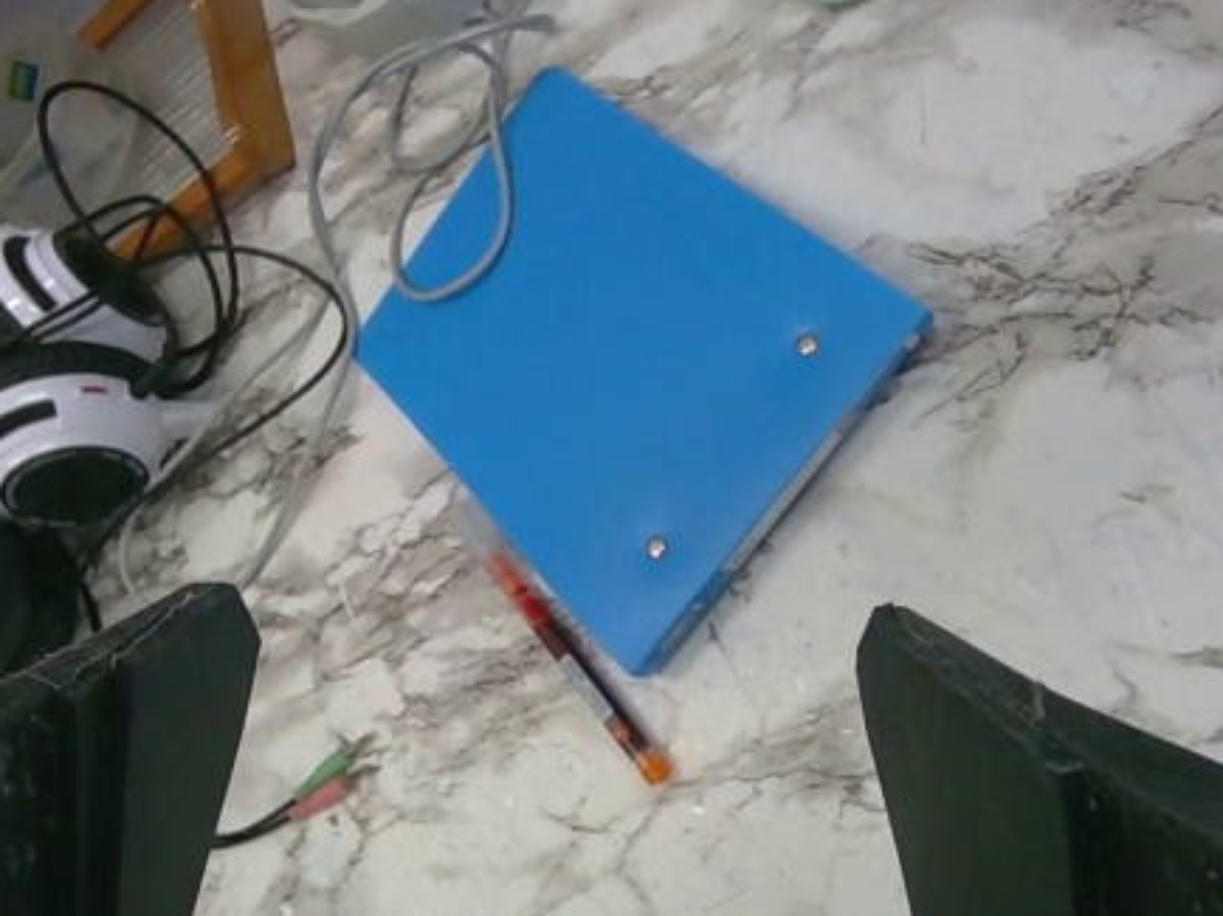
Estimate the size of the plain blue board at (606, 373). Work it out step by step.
True size ≈ 15.8 cm
Opposite edges: (497, 521), (742, 190)
Apparent size = √((742 - 497)² + (521 - 190)²) = 412 px
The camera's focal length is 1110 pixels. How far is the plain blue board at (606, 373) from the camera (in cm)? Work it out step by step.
Distance from the camera = focal length · true size / apparent size = 1110 · 15.8 / 412 = 42.6 cm
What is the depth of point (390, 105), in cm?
54.2
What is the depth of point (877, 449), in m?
0.379
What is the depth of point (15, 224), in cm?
62.1
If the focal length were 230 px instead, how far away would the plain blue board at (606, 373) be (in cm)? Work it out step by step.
Distance from the camera = focal length · true size / apparent size = 230 · 15.8 / 412 = 8.8 cm
